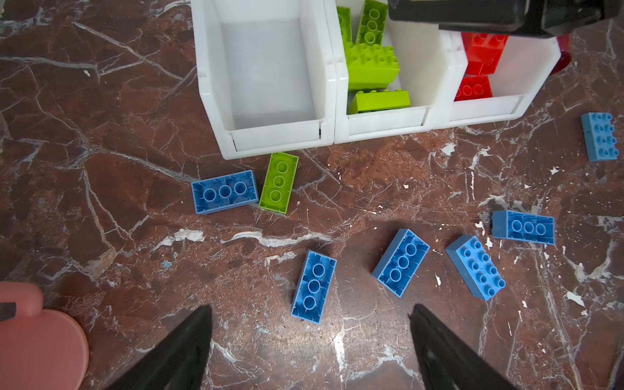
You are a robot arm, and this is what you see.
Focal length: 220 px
Query: If someone named the wrong side of the blue brick at (401,259) for the lime green lego at (282,163) from the camera's view, which side would a correction say: right or left?
Result: left
Query: Which direction should the lime green lego at (282,163) be nudged, left or right, to bring it sideways toward the blue brick at (401,259) in the picture?
Result: right
